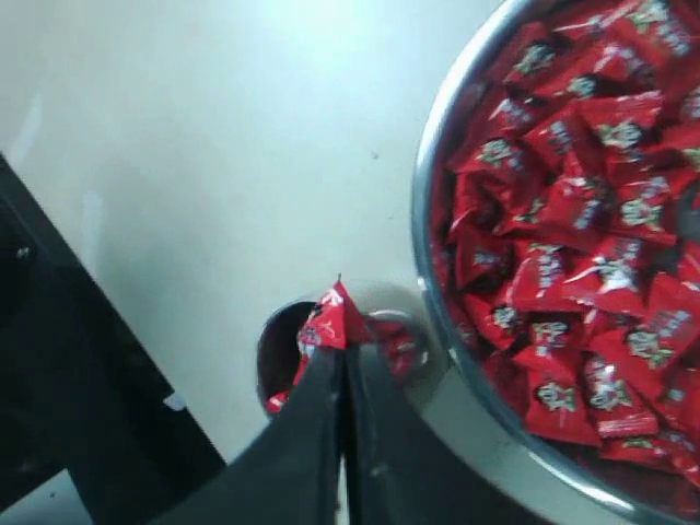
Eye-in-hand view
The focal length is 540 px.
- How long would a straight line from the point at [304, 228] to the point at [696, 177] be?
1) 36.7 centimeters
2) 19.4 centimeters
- 2) 19.4 centimeters
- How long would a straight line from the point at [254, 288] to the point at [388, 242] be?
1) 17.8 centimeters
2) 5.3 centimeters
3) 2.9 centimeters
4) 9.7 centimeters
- 4) 9.7 centimeters
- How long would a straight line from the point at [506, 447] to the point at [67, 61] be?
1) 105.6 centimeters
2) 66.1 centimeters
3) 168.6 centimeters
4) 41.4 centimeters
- 4) 41.4 centimeters
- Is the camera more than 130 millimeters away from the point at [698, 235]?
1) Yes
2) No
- 1) Yes
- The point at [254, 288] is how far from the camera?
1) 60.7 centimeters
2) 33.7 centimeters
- 2) 33.7 centimeters
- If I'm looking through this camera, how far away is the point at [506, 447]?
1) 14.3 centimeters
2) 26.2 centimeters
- 2) 26.2 centimeters
